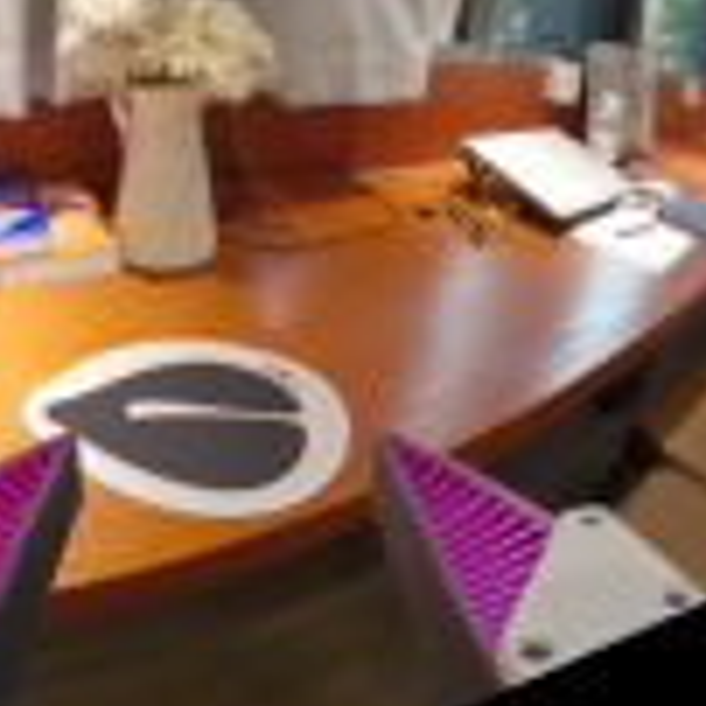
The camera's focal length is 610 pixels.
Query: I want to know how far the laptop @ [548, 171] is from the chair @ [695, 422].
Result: 575 mm
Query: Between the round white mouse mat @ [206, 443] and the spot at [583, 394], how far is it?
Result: 418 mm
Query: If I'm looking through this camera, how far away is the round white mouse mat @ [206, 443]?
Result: 476 mm
